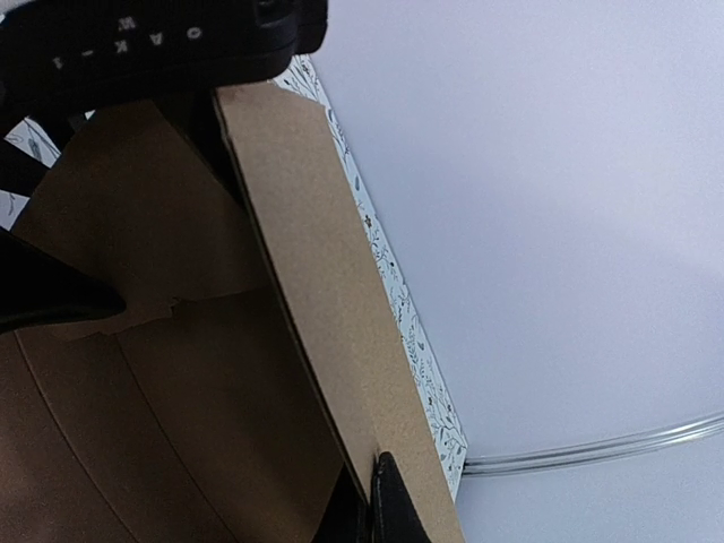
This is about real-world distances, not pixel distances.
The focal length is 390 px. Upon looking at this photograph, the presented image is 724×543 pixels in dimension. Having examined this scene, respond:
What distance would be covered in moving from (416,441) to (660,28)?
1.852ft

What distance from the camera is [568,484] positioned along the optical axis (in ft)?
1.89

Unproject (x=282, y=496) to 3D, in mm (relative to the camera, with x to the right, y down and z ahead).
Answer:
(-41, 115, 169)

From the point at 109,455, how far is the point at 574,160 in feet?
1.85

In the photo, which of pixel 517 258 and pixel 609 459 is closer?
pixel 517 258

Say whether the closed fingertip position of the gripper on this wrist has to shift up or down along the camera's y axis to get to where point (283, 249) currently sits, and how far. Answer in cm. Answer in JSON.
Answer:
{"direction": "up", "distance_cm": 5.6}

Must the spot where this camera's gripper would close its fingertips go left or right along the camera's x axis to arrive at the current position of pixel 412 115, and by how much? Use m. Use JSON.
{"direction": "right", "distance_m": 0.066}

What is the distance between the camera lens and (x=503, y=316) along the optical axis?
1.889 ft

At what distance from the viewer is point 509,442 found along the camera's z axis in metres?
0.67

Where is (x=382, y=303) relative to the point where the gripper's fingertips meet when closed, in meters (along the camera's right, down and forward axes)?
(0.004, -0.043, 0.018)

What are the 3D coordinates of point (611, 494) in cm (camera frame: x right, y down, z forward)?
(44.1, 40.2, 50.7)

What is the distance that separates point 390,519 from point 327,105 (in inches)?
21.35

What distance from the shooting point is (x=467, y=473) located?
27.93 inches

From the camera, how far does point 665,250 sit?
441 mm

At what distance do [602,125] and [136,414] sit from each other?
57.0cm

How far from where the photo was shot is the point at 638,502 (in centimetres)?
45.9

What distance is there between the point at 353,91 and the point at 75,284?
50.5cm

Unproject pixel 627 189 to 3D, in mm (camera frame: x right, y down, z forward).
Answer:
(360, -109, 435)

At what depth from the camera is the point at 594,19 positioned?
362 millimetres

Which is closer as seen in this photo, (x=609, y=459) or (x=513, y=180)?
(x=513, y=180)

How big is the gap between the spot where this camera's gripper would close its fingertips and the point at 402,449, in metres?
0.01

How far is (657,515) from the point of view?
416mm

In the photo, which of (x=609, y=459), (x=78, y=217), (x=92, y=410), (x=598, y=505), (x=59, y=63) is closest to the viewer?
(x=59, y=63)

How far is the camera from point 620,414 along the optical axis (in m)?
0.56

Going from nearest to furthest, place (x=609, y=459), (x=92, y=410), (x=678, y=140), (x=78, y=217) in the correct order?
(x=78, y=217), (x=92, y=410), (x=678, y=140), (x=609, y=459)

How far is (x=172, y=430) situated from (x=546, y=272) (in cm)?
51.2
